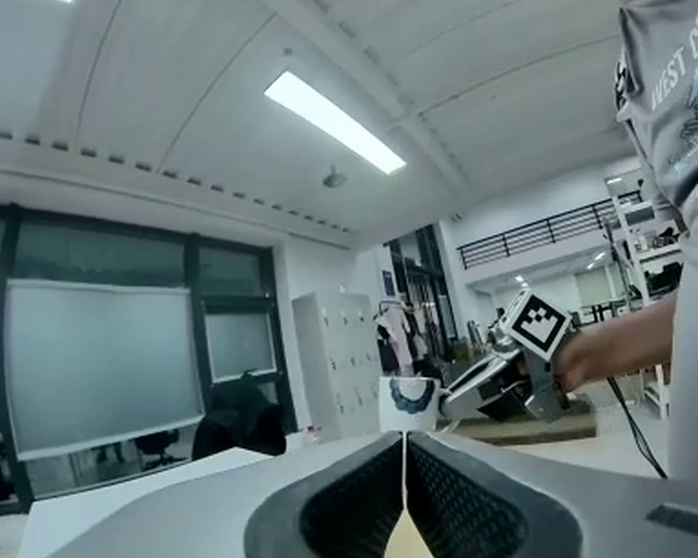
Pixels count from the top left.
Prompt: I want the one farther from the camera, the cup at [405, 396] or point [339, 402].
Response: Point [339, 402].

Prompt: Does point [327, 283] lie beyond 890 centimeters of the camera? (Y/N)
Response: N.

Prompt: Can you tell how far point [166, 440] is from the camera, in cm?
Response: 212.1 centimeters.

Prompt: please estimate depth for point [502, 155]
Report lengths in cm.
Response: 253.5 centimeters.

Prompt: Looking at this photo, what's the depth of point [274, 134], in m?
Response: 2.128 meters.

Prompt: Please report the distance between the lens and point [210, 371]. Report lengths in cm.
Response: 258.4 centimeters.

